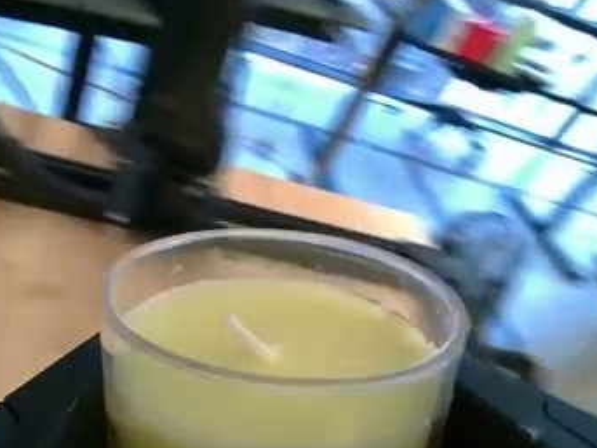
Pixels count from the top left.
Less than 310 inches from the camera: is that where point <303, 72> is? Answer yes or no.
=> Yes
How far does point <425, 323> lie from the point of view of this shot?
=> That's 9.4 centimetres.
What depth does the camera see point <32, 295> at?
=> Its depth is about 46.3 centimetres.
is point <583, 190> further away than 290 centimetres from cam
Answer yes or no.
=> Yes
